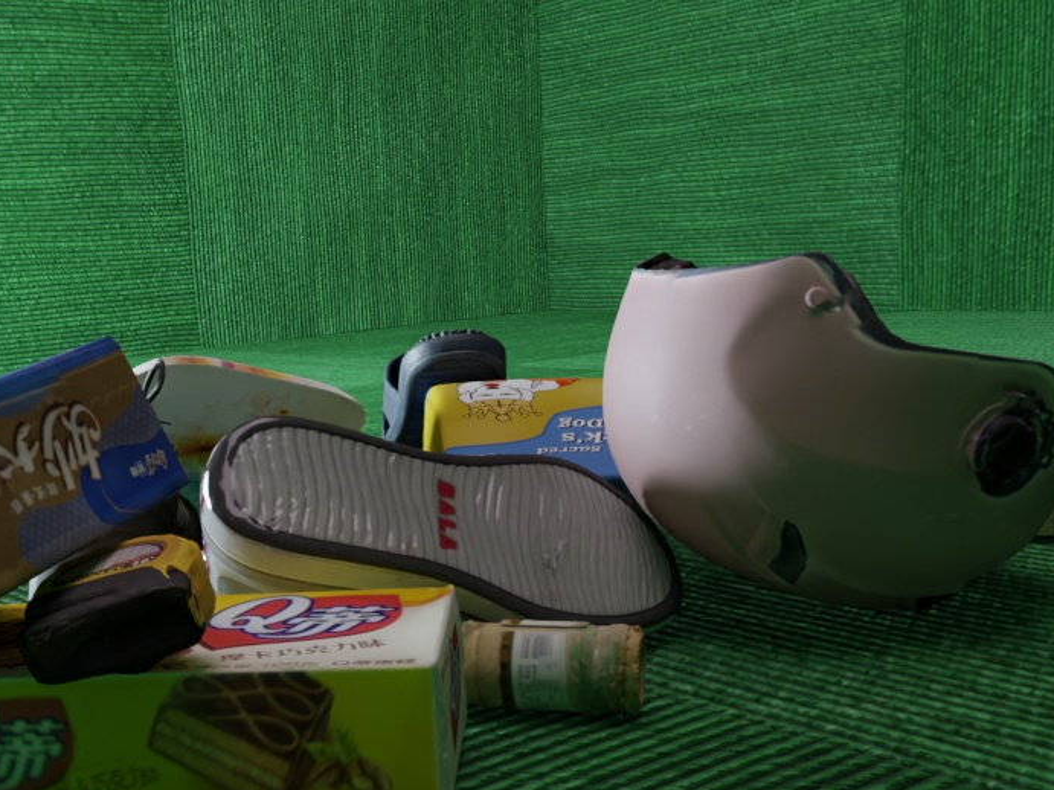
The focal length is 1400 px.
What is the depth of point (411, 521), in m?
0.652
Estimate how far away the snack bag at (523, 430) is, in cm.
92.5
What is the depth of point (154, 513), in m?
0.788
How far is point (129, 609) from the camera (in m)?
0.482
